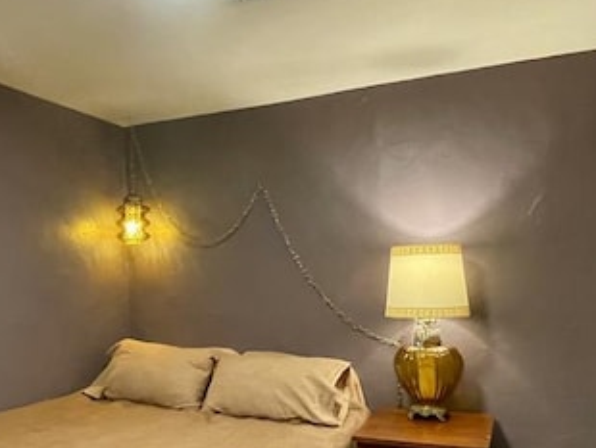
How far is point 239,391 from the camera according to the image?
108 inches

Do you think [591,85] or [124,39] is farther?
[591,85]

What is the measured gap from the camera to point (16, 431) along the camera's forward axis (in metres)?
2.33

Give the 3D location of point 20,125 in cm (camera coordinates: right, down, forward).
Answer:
(-132, -46, 298)

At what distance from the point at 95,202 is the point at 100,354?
2.74 feet

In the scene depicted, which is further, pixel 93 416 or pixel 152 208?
pixel 152 208

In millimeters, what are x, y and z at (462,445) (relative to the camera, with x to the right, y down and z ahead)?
(606, 827, 2403)

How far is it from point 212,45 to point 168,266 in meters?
1.43

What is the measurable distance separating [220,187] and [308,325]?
2.89 feet

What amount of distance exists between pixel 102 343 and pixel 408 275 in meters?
1.72

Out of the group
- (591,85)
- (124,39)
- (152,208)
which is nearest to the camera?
(124,39)

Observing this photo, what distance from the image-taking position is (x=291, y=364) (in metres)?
2.82

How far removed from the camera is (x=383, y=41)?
8.57 feet

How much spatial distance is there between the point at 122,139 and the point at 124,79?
0.83 m

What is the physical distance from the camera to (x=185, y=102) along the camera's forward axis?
3.32 meters

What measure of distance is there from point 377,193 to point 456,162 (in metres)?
0.37

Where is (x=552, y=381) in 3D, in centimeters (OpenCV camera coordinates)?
(107, 68, 283)

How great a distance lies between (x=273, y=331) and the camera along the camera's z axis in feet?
10.8

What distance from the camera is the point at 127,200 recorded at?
11.7 ft

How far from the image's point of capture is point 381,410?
2.98 meters

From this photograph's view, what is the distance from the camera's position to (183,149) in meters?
3.58

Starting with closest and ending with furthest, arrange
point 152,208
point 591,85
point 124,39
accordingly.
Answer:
point 124,39 < point 591,85 < point 152,208

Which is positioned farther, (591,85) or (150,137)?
(150,137)
